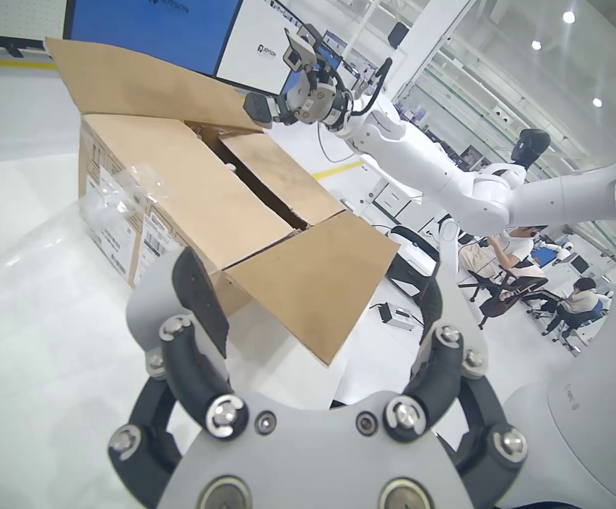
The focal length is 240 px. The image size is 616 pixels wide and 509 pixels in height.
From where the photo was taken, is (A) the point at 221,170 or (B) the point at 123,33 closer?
(A) the point at 221,170

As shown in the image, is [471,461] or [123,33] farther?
[123,33]

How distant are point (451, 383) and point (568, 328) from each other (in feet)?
19.666

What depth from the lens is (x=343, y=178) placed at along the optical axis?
11.026 ft

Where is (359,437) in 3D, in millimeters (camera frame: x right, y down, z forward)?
(12, 43, 54)

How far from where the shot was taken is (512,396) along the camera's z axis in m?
0.398

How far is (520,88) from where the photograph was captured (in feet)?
15.831

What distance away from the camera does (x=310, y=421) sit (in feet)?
0.188

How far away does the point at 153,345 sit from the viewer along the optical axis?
8.3cm

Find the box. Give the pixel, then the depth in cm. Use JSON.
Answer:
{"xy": [190, 164], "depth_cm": 27.9}

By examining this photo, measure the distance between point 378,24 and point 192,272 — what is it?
288.22 inches

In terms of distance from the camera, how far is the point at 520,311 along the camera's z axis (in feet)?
12.063

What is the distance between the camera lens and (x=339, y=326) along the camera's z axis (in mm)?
204

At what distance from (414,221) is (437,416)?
11.291 ft

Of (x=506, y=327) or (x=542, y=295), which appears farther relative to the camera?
(x=542, y=295)

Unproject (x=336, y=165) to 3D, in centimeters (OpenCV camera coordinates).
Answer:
(42.2, -131.8, 355.3)

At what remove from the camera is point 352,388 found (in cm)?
80.8

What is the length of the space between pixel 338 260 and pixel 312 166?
296.0cm
